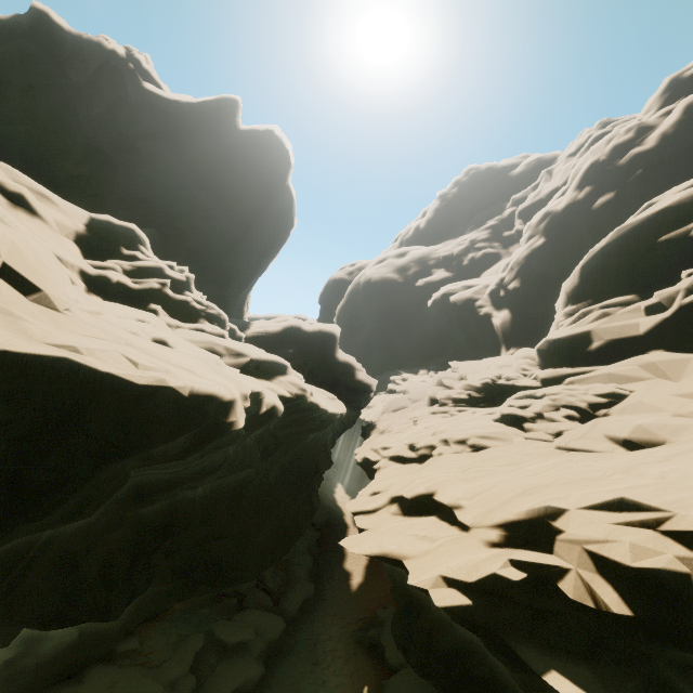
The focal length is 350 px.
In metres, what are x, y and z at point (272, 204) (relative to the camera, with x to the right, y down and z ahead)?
(-7.87, -15.10, 36.75)

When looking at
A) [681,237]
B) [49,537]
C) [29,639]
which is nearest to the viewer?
[49,537]

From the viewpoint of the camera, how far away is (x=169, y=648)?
14.3 meters

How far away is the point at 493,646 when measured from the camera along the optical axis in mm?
4715

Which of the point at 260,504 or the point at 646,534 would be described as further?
the point at 260,504

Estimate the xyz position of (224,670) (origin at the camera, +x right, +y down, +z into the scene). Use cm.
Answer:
(-508, 1352, 1445)

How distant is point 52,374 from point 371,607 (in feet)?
76.4

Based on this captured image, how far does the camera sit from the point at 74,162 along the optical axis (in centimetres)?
2983

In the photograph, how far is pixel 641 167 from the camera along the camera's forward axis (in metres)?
30.6

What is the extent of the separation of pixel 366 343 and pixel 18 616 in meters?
65.9

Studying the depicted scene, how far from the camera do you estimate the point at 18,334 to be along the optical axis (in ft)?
13.0

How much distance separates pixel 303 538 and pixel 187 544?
52.2ft

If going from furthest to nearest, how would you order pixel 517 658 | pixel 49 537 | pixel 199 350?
pixel 199 350 > pixel 49 537 > pixel 517 658

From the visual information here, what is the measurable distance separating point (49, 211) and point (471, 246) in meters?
64.2

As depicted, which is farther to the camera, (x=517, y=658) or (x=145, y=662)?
(x=145, y=662)

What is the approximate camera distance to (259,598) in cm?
1880

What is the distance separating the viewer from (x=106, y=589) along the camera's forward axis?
8.70 meters

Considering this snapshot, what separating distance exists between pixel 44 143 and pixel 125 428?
122 feet

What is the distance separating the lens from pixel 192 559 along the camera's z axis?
1337 cm

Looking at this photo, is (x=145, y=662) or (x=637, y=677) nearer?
(x=637, y=677)

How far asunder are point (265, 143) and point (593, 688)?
39.9 meters

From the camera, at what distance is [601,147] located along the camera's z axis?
35688mm

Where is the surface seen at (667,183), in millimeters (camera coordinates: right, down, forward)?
(26291, -13345, 28375)
